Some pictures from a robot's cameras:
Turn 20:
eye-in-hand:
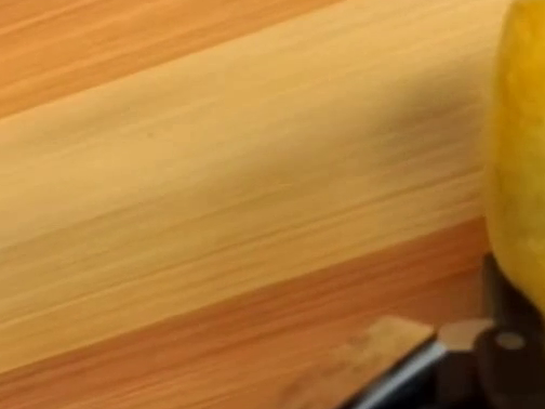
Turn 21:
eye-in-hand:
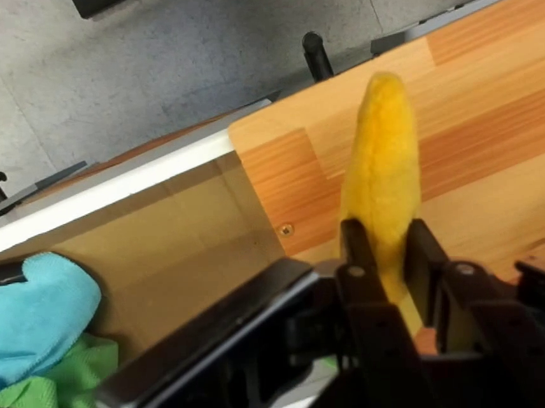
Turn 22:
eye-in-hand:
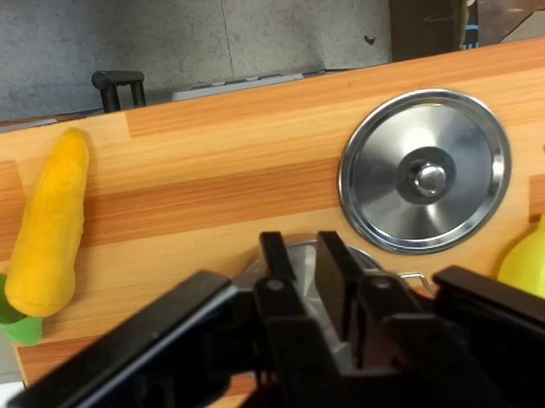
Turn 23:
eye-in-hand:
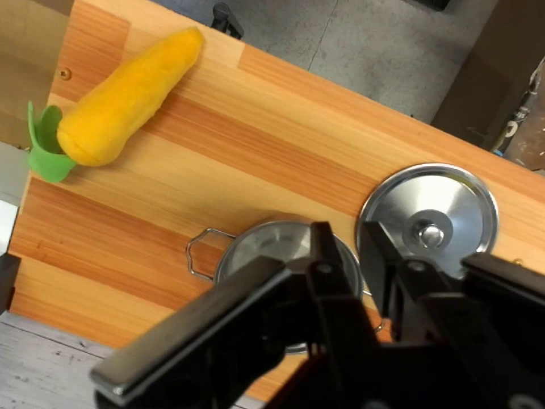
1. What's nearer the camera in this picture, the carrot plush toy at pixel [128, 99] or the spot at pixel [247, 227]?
The carrot plush toy at pixel [128, 99]
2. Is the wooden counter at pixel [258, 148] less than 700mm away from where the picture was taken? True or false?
True
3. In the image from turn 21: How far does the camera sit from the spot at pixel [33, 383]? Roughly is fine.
About 305mm
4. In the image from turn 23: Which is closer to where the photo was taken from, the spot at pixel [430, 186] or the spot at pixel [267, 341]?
The spot at pixel [267, 341]
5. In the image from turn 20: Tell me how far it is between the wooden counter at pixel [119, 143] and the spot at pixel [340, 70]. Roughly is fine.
About 56mm
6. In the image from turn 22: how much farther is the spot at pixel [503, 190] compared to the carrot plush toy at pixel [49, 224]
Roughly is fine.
About 51mm
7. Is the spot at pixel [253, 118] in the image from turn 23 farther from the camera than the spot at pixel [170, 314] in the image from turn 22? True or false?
True
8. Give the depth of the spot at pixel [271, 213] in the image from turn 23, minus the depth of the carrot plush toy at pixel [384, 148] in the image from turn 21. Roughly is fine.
132mm
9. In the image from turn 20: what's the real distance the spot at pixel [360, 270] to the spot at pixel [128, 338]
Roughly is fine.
About 63mm
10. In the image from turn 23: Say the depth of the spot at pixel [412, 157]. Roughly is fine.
About 283mm
